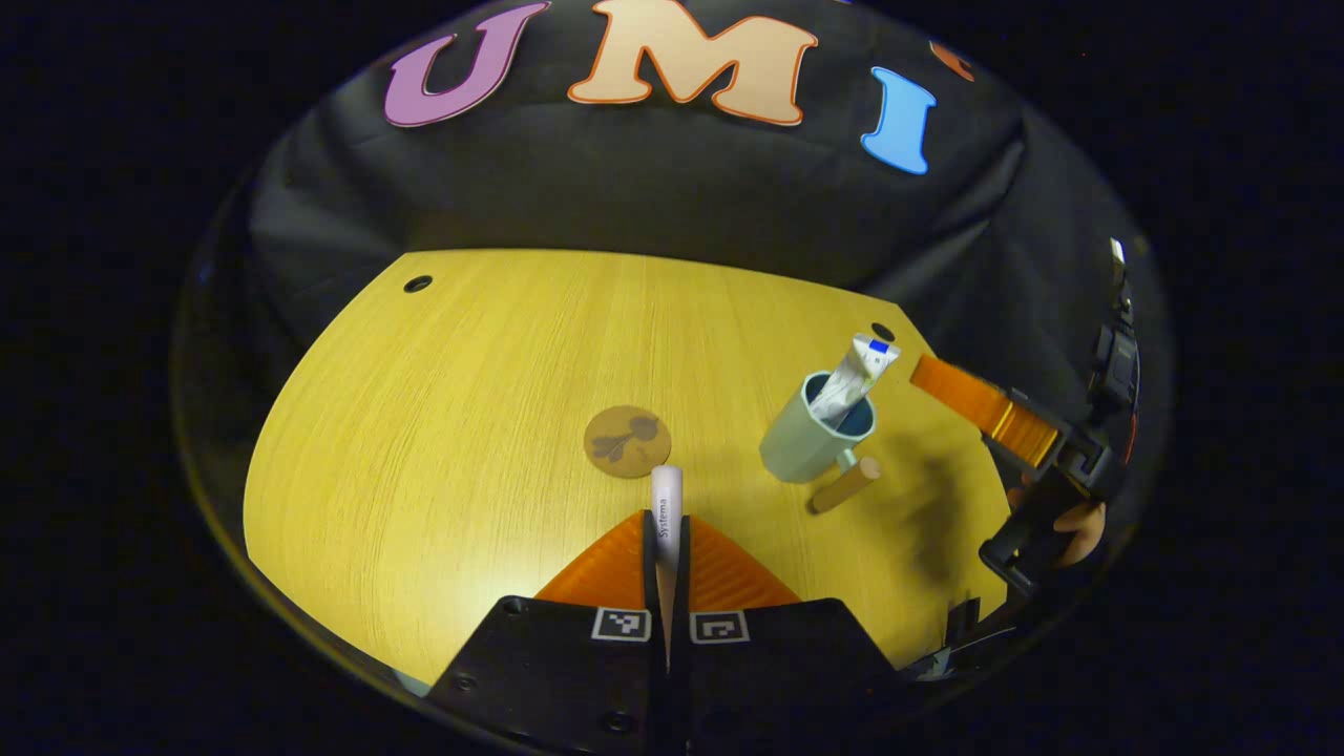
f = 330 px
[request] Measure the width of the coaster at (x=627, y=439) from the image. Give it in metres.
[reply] 0.084 m
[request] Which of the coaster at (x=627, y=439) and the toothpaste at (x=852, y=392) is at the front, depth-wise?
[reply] the toothpaste
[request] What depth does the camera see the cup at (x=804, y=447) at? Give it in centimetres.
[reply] 27.2 cm
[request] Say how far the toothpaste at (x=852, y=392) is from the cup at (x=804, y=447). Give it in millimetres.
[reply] 69 mm
